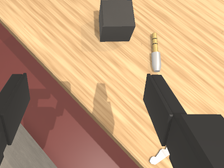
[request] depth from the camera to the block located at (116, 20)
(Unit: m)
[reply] Roughly 0.238m.
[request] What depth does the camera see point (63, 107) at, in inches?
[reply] That's 35.7in.
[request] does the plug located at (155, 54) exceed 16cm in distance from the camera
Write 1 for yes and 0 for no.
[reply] 1
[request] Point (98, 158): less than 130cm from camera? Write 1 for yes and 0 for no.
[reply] 1
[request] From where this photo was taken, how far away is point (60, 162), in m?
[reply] Looks like 0.842m.
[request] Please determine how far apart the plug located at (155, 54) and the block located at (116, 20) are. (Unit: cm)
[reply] Roughly 6.6cm in a straight line.
